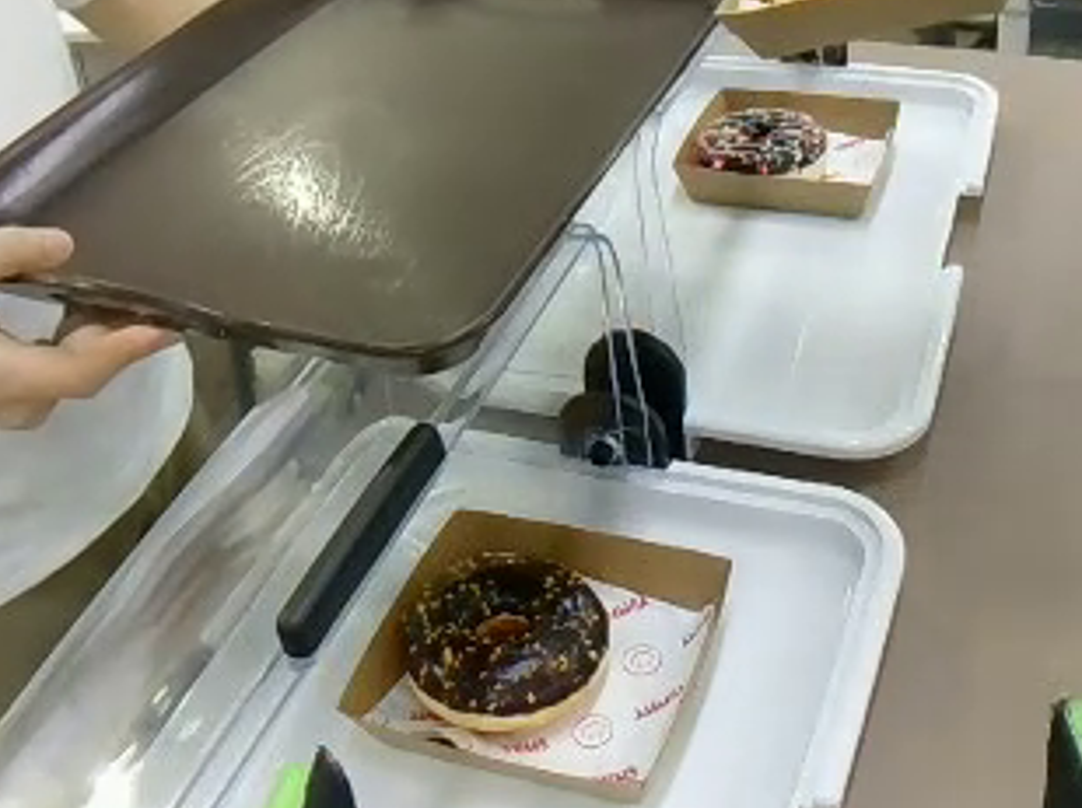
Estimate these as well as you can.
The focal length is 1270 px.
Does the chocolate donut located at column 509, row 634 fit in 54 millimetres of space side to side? No.
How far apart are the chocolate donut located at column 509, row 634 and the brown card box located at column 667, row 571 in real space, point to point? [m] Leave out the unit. 0.083
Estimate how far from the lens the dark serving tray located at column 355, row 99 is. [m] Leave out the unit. 0.618
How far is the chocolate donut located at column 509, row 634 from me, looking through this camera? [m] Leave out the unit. 0.555
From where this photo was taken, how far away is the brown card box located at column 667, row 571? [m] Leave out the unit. 0.590
